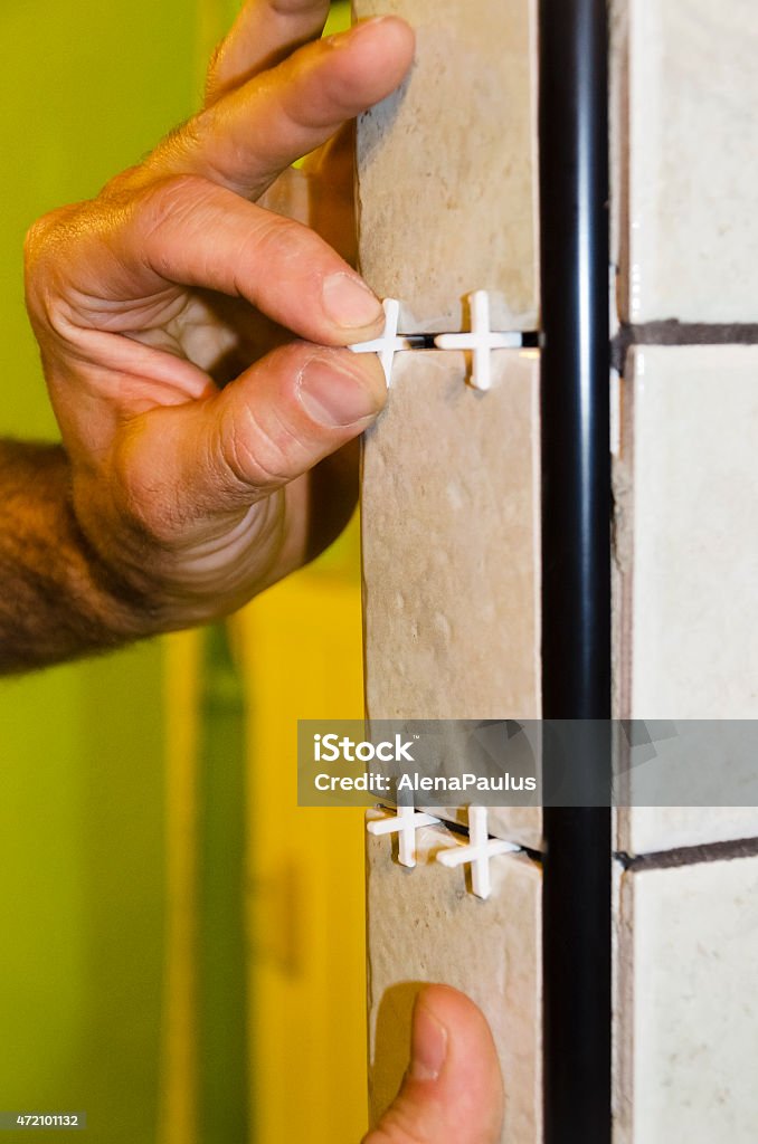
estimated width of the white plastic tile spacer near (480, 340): 2.2 centimetres
